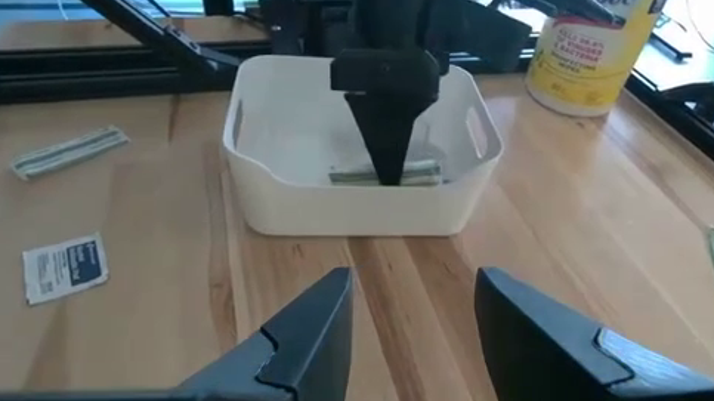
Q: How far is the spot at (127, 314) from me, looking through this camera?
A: I'd say 31.3 centimetres.
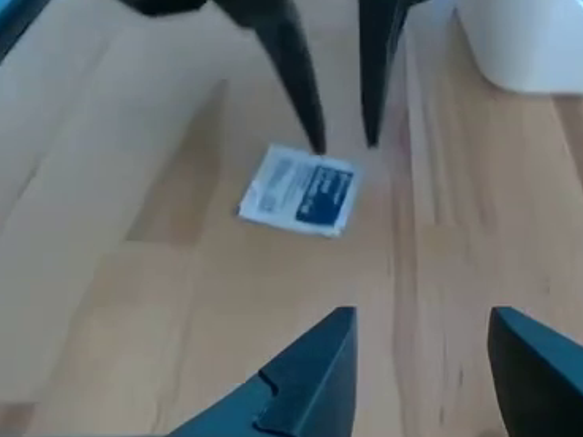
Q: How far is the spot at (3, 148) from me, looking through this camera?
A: I'd say 27.4 centimetres.
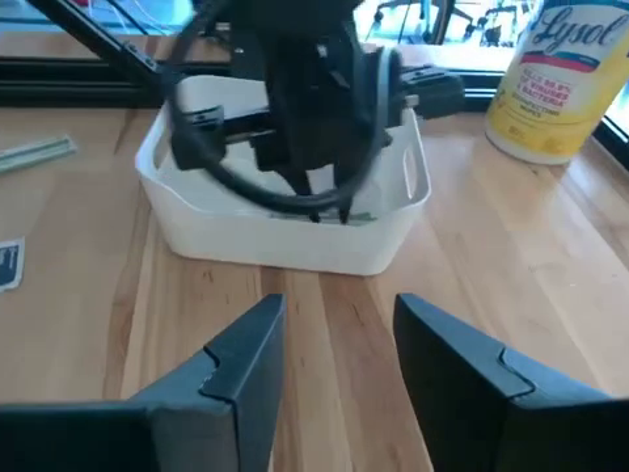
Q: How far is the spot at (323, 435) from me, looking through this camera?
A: I'd say 24.7 centimetres.
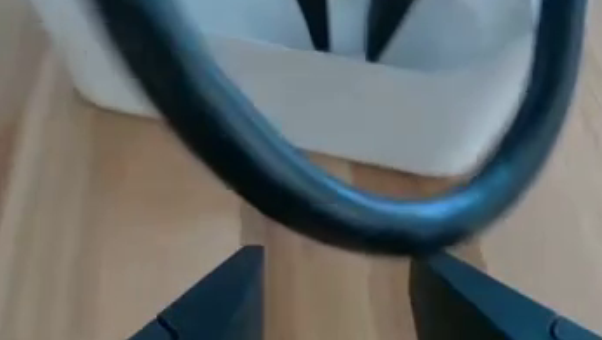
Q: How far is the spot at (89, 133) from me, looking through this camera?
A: I'd say 22.9 centimetres.
